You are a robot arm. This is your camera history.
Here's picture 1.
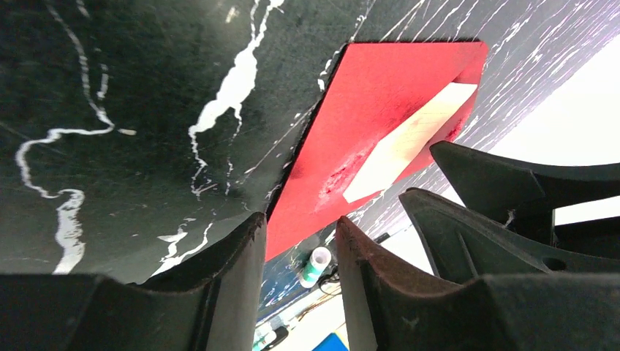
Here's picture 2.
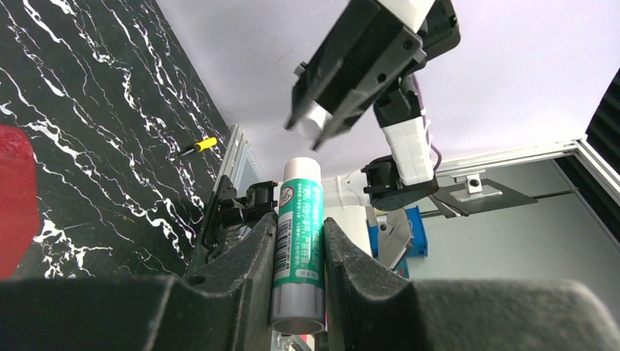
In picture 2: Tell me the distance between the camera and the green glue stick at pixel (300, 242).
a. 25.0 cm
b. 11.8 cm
b. 11.8 cm
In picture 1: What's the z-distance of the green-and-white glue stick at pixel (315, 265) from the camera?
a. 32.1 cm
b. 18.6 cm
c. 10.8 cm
a. 32.1 cm
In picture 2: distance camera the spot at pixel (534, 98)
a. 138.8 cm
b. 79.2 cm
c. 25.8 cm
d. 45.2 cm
b. 79.2 cm
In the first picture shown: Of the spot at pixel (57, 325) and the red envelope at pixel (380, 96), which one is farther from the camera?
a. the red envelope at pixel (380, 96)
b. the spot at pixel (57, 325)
a. the red envelope at pixel (380, 96)
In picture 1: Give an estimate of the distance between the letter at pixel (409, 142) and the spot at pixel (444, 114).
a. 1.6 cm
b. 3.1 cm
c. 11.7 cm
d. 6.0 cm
b. 3.1 cm
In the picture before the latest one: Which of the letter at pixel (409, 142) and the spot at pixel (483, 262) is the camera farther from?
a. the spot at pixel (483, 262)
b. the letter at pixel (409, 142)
b. the letter at pixel (409, 142)
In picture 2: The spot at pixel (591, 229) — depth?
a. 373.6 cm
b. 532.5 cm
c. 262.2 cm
c. 262.2 cm
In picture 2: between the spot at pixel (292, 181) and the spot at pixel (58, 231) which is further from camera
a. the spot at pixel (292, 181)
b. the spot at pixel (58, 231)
b. the spot at pixel (58, 231)
